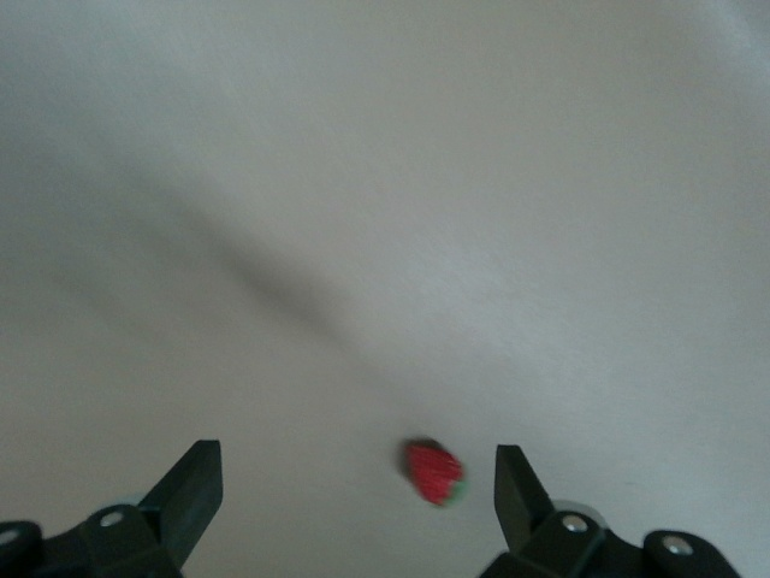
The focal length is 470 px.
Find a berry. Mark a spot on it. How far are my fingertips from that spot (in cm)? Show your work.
Where the fingertips would meet: at (359, 470), depth: about 16.4 cm
Berry: at (433, 473), depth: about 25.8 cm
Forward = object depth - fingertip depth = 25.8 - 16.4 = 9.4 cm
Right of the fingertips: about 3.5 cm
Down from the fingertips: about 3.7 cm
Straight-line distance = sqrt(forward^2 + right^2 + down^2) = sqrt(9.4^2 + 3.5^2 + 3.7^2) = 10.7 cm
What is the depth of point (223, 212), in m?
0.234
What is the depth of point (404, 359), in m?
0.264
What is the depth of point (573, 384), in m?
0.286
